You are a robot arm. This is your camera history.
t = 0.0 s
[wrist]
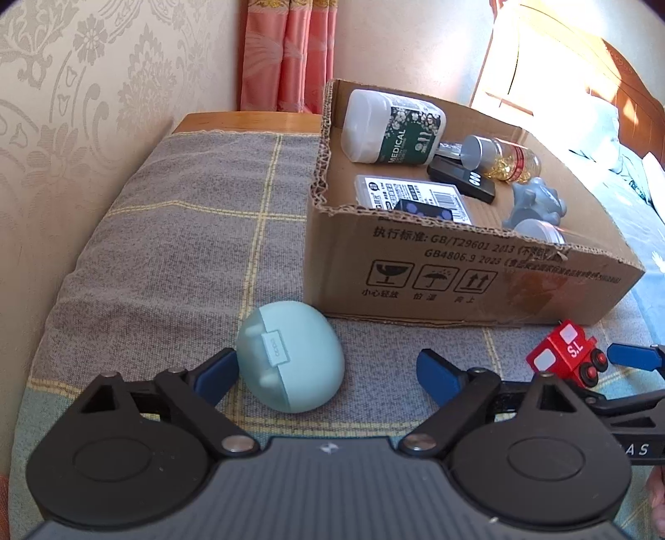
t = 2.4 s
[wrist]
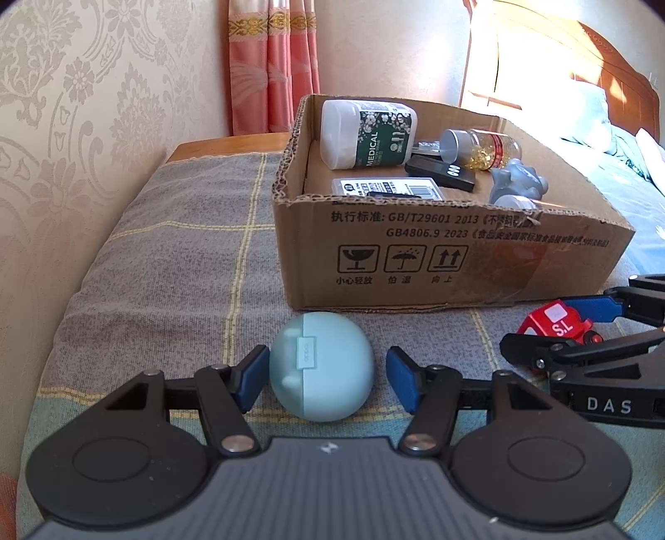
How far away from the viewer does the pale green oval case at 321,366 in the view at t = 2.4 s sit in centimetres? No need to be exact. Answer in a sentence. Its depth is about 13 centimeters.
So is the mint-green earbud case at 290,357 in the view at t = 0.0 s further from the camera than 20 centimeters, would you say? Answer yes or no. no
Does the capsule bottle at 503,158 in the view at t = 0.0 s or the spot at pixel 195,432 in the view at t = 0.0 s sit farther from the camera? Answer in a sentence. That's the capsule bottle at 503,158 in the view at t = 0.0 s.
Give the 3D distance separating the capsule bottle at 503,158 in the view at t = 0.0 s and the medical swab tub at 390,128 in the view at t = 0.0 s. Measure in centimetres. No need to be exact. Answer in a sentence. It comes to 13 centimeters.
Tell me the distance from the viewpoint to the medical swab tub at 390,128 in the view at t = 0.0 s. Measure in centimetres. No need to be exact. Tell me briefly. 24 centimeters.
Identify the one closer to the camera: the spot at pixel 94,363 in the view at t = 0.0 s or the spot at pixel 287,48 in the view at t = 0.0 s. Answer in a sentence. The closer one is the spot at pixel 94,363 in the view at t = 0.0 s.
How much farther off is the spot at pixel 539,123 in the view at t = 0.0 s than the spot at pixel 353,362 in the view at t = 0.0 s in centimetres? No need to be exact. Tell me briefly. Estimated 80 centimeters.
